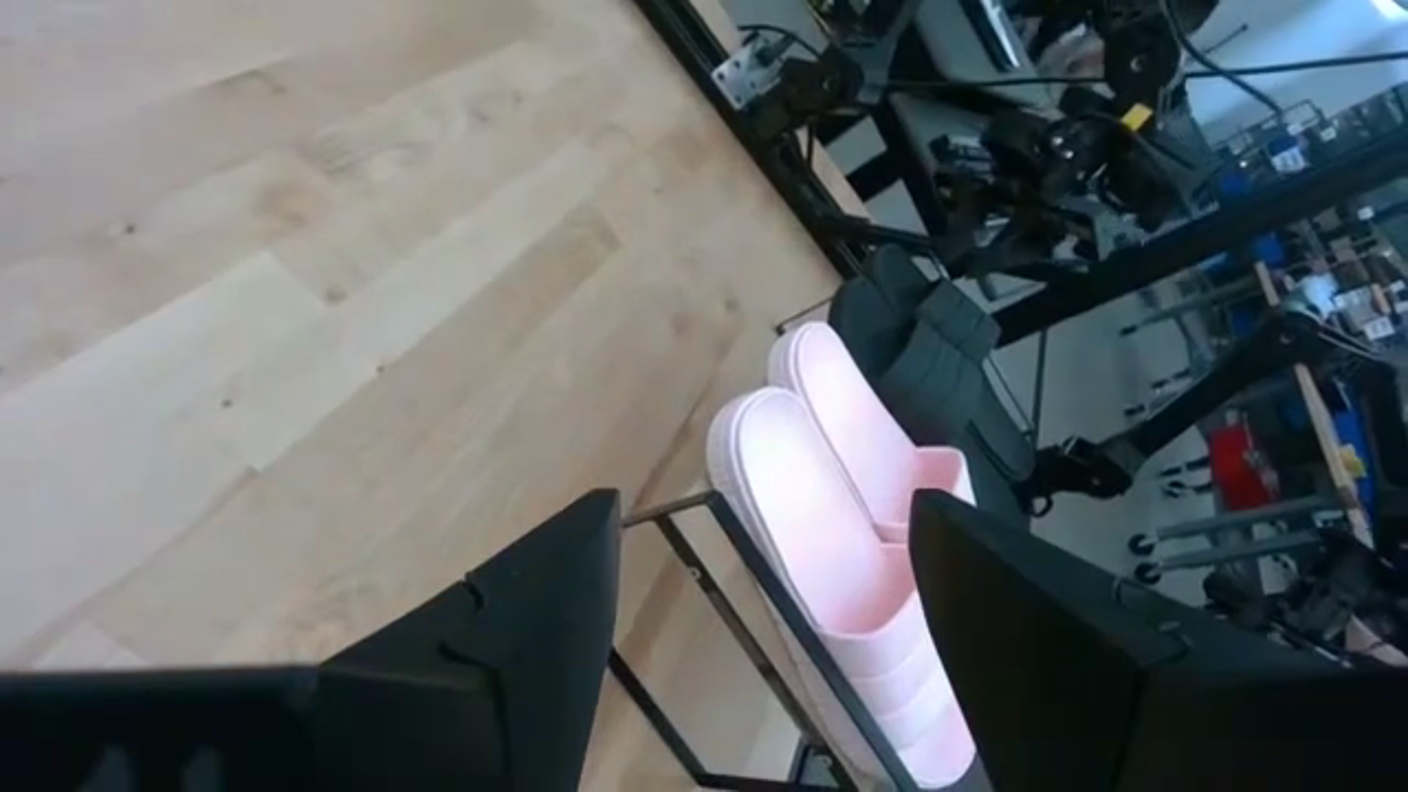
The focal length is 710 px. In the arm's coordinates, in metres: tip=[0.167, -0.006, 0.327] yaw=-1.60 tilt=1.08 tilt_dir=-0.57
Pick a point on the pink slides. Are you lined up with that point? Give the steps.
Pink slides: pixel (848, 507)
Spot straight below the gripper: (215, 705)
Gap right in the image ~ 0.255 m
Gap up in the image ~ 0.115 m
Image right, in the arm's axes = (cos(yaw), sin(yaw)) = (cos(-1.60), sin(-1.60)) = (-0.029, -1.000)
Image up, in the arm's axes = (-sin(yaw), cos(yaw)) = (1.000, -0.029)
Move = gap right * image right + gap up * image up = 0.255 * (-0.029, -1.000) + 0.115 * (1.000, -0.029) = (0.108, -0.258) m
New position = tip + move = (0.167, -0.006) + (0.108, -0.258) = (0.275, -0.264) m
Length of the move = sqrt(0.108**2 + (-0.258)**2) = 0.280 m
Lined up (within 0.02 m)? 0.280 >= 0.02, so no
